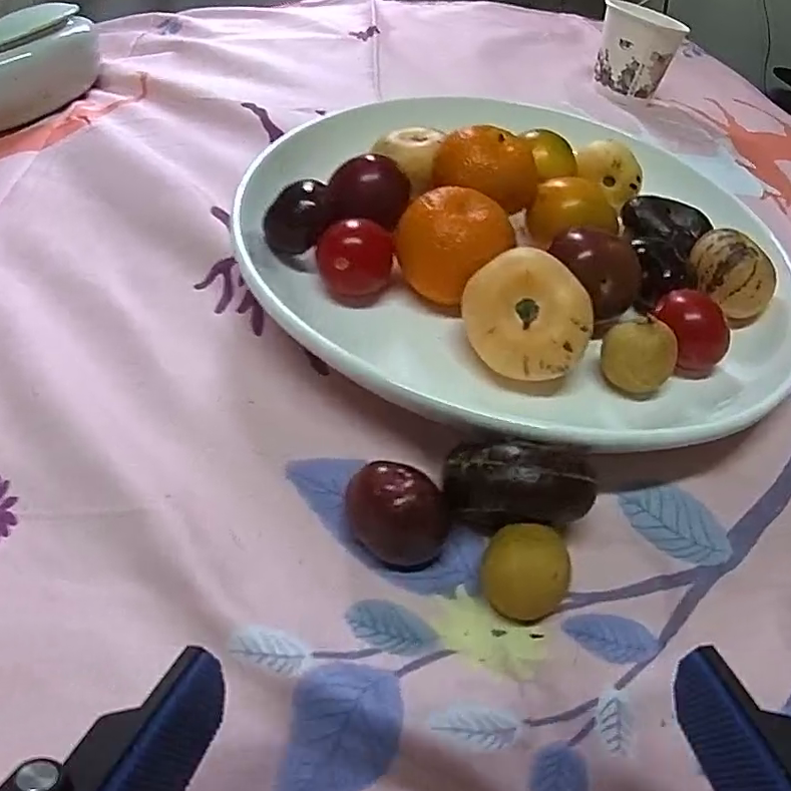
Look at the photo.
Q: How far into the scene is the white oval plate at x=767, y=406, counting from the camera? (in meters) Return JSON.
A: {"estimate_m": 0.19}
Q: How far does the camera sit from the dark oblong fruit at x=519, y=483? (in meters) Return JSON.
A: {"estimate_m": 0.17}
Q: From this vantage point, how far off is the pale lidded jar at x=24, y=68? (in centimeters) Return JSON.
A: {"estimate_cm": 31}
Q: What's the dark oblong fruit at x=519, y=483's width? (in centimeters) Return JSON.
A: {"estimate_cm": 2}
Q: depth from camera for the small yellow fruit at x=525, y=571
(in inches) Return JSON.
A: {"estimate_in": 6}
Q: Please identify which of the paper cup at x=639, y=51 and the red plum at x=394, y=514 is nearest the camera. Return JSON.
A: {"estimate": "red plum"}
